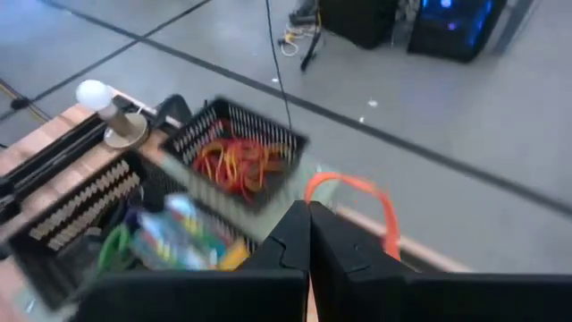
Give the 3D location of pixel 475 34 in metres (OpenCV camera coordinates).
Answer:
(1.309, -0.873, 1.944)

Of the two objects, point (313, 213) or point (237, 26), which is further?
point (237, 26)

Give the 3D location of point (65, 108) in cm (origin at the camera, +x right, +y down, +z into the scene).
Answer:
(-160.5, -40.1, 211.1)

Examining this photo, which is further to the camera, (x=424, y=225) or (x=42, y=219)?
(x=424, y=225)

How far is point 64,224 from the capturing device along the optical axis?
31.7 centimetres

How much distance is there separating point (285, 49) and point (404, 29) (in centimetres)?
99.4

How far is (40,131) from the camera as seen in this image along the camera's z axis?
68.0cm

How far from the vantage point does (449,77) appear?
1986 mm

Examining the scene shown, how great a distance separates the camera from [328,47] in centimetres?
233.0

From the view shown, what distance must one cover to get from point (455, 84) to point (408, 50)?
0.473 meters

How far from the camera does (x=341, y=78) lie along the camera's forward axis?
2.073 m

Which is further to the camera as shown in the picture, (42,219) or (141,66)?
(141,66)

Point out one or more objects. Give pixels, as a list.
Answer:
- thin orange rubber band (358,187)

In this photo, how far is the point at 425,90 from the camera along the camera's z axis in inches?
75.61

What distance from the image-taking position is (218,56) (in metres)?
2.375

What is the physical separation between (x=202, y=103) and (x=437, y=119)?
1.538 m

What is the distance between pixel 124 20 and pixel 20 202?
3.026 meters

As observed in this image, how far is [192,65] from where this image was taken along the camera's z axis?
2.316m
